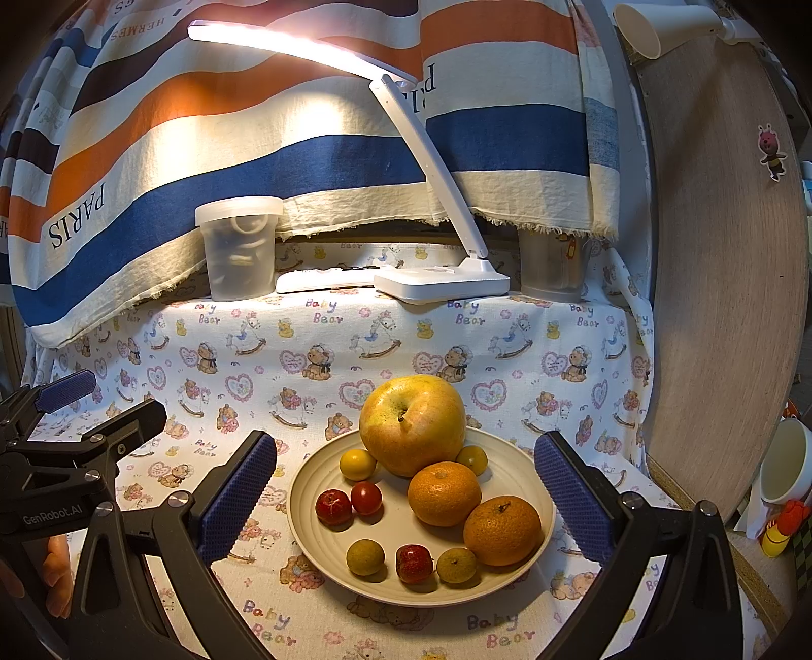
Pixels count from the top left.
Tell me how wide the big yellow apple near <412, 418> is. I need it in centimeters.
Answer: 8.2 cm
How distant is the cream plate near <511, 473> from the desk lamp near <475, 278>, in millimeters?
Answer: 182 mm
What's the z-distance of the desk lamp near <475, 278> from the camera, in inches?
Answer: 11.4 in
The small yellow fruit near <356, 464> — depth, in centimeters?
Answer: 23.9 cm
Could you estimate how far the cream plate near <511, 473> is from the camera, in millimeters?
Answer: 239 mm
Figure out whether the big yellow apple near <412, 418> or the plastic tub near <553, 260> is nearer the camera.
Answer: The big yellow apple
